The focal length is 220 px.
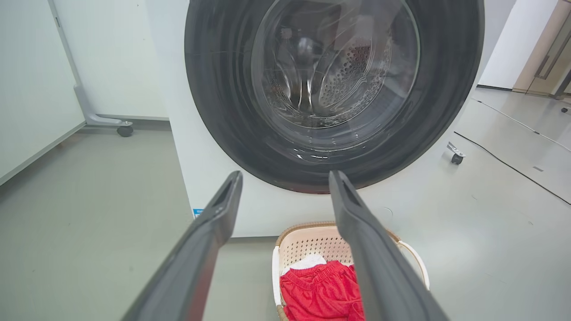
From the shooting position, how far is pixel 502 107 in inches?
89.55

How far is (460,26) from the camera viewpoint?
0.330 metres

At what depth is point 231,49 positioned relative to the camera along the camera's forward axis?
34.2 cm

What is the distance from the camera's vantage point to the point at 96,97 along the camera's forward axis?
1.110 m

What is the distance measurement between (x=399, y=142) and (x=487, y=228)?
775 mm

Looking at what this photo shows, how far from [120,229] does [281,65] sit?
0.663m

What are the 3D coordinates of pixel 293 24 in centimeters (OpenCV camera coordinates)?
(1.3, -24.1, 34.6)

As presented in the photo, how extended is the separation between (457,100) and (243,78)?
15.87 inches

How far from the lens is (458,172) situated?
122.3cm

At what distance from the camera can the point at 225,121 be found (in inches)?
15.92

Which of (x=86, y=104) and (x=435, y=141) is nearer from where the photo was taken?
(x=435, y=141)

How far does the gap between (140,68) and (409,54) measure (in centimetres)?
117.8

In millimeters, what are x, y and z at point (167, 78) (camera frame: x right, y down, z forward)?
(-209, -167, 377)

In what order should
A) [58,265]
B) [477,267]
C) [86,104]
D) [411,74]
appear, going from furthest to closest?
[86,104] → [477,267] → [58,265] → [411,74]

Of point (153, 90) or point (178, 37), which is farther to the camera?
point (153, 90)

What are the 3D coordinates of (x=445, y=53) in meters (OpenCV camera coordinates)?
(0.276, -0.207, 0.361)

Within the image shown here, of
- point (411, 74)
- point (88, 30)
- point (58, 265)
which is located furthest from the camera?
point (88, 30)

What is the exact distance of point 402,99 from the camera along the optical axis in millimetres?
436

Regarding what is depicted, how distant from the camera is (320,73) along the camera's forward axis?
16.61 inches

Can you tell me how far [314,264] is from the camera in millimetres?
551

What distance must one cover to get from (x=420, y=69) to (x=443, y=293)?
0.612 m

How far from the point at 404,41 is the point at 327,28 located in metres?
0.141

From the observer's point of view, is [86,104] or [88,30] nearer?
[88,30]
